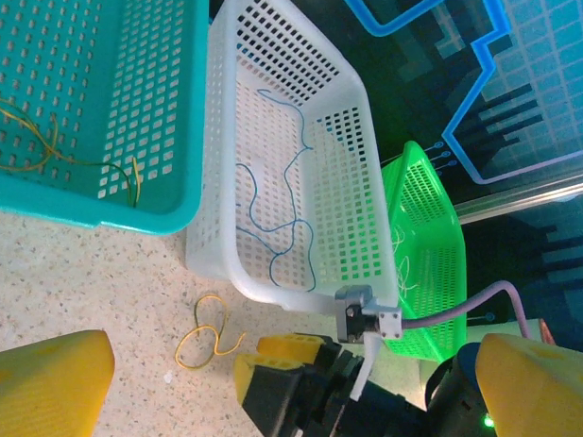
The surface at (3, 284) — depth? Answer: 23.2 cm
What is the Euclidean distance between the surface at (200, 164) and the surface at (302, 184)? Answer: 28.2 cm
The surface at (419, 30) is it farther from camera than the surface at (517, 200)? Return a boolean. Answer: false
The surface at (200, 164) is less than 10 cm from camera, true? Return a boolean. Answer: false
